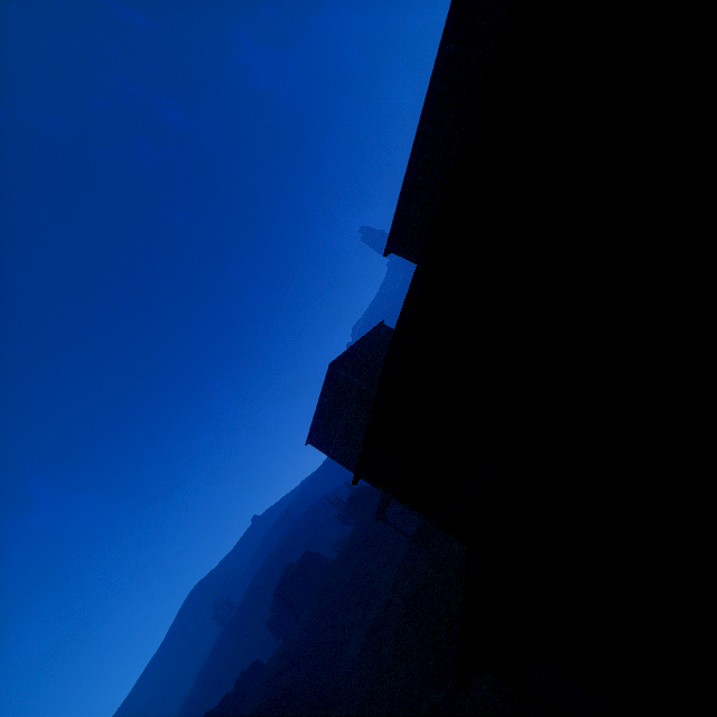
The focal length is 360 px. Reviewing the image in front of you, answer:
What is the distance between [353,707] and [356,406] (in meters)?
16.6

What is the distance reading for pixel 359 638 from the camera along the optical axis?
104ft

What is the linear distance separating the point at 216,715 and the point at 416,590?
29227mm

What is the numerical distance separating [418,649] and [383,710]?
356 cm

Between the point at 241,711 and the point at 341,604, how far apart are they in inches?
470

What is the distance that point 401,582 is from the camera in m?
25.2

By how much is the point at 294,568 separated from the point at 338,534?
19.2 m

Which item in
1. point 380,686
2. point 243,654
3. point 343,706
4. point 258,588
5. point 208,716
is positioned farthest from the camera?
point 258,588

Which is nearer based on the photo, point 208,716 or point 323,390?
point 323,390

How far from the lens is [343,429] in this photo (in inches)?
1014

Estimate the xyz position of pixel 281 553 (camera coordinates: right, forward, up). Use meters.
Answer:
(-14.96, 69.88, -38.10)

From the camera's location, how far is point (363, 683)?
813 inches

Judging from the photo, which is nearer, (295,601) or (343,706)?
(343,706)

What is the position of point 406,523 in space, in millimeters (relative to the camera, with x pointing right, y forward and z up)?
(5176, 38969, -17962)

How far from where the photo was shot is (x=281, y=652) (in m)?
36.7

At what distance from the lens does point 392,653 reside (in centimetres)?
1856

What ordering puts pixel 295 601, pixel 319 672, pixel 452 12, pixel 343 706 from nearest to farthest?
pixel 452 12 → pixel 343 706 → pixel 319 672 → pixel 295 601

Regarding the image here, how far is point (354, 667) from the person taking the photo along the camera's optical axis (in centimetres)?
2528

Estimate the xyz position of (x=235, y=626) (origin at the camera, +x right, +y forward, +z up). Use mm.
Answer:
(-22392, 65438, -48976)

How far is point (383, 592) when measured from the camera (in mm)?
33375

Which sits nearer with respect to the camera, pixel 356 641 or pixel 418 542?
pixel 418 542

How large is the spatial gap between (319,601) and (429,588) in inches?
1018

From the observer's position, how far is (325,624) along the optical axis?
35594 mm
